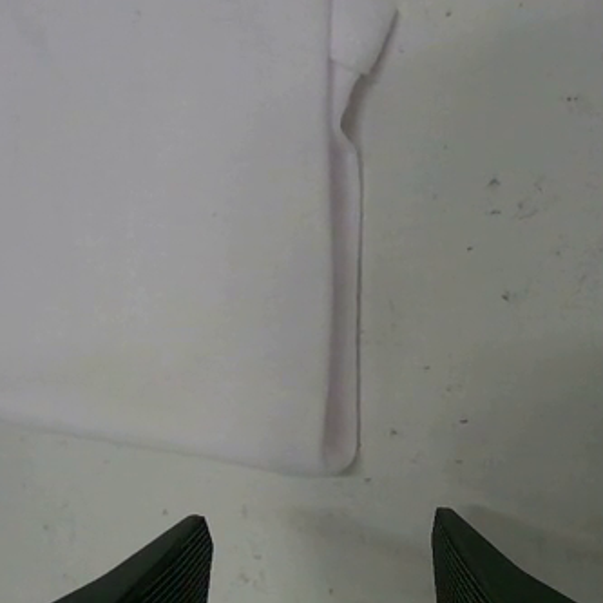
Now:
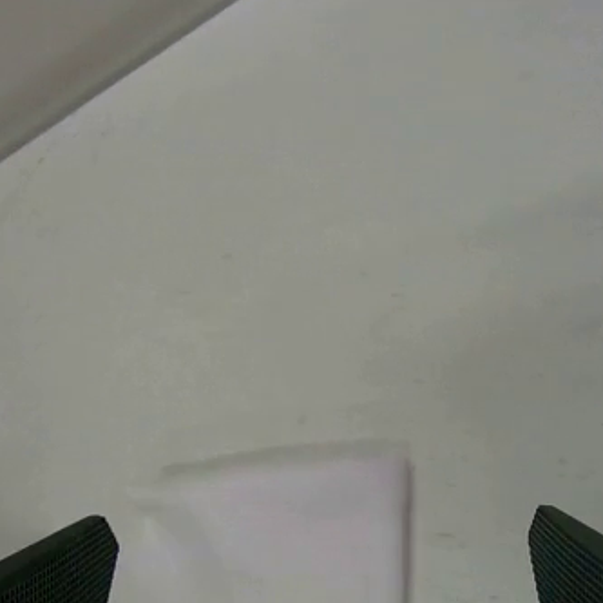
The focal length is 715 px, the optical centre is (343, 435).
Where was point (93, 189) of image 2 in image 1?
out of view
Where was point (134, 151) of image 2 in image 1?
out of view
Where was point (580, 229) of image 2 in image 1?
out of view
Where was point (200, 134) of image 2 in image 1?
out of view
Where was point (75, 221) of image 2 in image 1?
out of view
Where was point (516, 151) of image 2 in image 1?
out of view
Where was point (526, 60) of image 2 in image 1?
out of view
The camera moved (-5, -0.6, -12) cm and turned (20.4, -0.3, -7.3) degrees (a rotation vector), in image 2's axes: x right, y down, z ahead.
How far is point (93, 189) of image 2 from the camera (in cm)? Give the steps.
Match in image 1: out of view, so can't triangulate
Estimated depth: about 56.1 cm
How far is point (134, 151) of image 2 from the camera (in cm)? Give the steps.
Match in image 1: out of view, so can't triangulate
Estimated depth: about 53.3 cm
